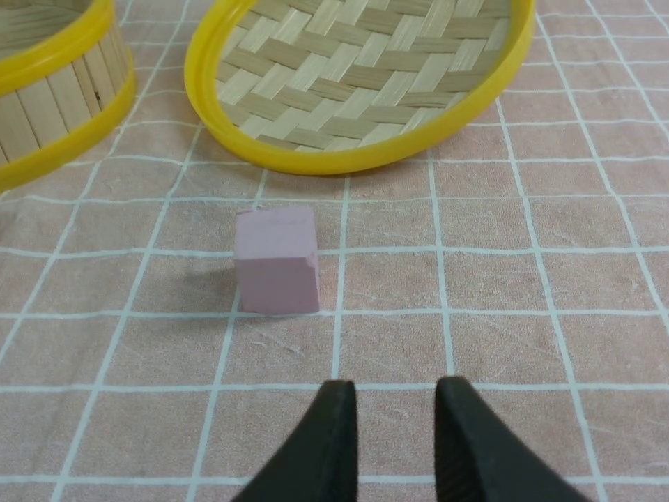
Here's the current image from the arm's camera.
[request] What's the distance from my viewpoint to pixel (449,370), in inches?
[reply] 10.1 in
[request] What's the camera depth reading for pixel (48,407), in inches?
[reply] 10.1 in
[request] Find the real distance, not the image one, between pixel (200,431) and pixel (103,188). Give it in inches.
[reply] 7.0 in
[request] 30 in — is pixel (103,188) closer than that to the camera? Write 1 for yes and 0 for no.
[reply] 1
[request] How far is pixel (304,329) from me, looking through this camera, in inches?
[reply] 11.0 in
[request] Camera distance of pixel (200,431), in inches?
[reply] 9.6 in
